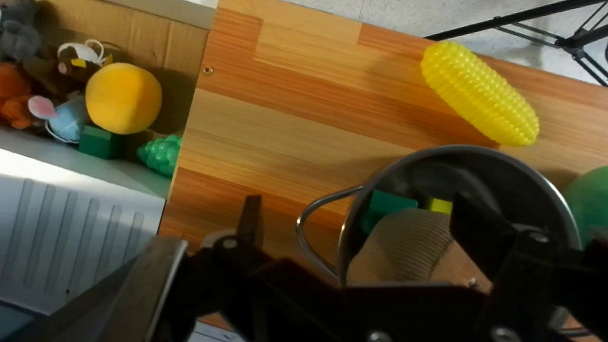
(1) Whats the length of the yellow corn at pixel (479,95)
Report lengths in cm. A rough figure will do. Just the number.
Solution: 9
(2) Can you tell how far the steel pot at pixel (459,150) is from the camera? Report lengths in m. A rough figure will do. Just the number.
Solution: 0.20
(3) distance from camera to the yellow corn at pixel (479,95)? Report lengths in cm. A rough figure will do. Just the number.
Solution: 22
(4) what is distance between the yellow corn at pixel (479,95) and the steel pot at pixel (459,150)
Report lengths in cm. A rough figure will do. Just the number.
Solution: 4
